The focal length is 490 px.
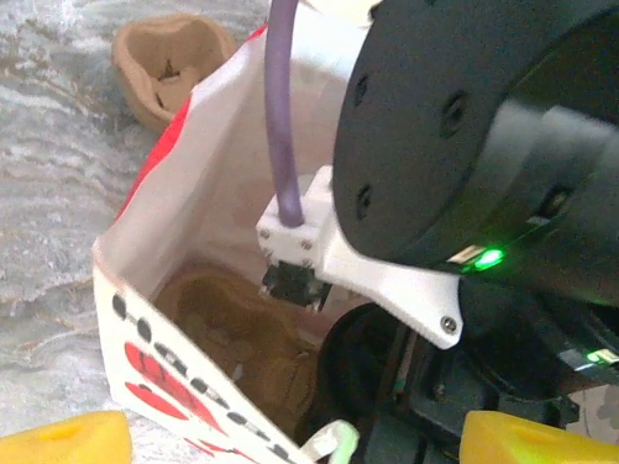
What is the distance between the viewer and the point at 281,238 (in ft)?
0.549

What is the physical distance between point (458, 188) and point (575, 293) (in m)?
0.042

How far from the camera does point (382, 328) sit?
0.269 m

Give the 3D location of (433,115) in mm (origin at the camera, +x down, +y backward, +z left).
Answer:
(-18, -78, -19)

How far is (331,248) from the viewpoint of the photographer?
6.42 inches

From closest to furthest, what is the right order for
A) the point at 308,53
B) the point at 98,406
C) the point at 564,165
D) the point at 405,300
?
the point at 564,165
the point at 405,300
the point at 308,53
the point at 98,406

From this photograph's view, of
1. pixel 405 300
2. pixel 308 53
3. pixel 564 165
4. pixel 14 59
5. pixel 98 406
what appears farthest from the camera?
pixel 14 59

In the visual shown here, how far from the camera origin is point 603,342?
5.17 inches

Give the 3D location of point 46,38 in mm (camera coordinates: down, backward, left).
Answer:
(-170, -422, 232)

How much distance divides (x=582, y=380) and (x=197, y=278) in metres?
0.260

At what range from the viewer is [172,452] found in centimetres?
32.9

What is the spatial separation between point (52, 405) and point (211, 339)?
0.115 meters

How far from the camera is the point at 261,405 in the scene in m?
0.327

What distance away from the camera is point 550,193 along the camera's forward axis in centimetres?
7.2

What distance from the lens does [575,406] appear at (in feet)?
0.574

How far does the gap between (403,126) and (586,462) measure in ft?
0.194

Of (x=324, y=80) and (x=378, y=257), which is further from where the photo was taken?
(x=324, y=80)

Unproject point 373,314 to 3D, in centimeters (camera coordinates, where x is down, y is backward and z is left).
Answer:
(4.7, -27.6, -3.6)

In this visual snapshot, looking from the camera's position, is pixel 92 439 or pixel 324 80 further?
pixel 324 80

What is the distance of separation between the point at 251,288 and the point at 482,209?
11.65 inches

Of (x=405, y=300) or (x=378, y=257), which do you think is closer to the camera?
(x=378, y=257)

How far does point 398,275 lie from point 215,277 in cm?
21.2

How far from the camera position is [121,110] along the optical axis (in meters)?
0.424
